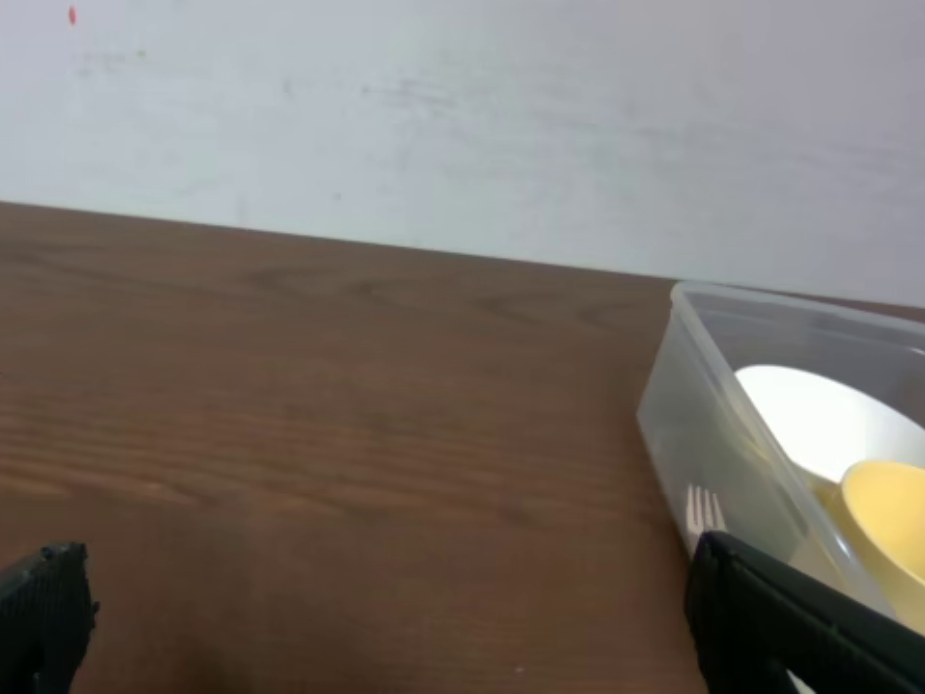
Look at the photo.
> How far in front of the tool tip does the yellow cup at (908, 517) sit along the gripper's axis, ignoring sideways offset? Answer in a sentence.
In the pointing direction, the distance still to close between the jaws and the yellow cup at (908, 517) is 13.6 cm.
> How far is the yellow cup at (908, 517) displaced sideways from the gripper fingers? Answer in a sentence.
Centering the tool tip on the yellow cup at (908, 517) calls for a sideways translation of 22.9 cm right.
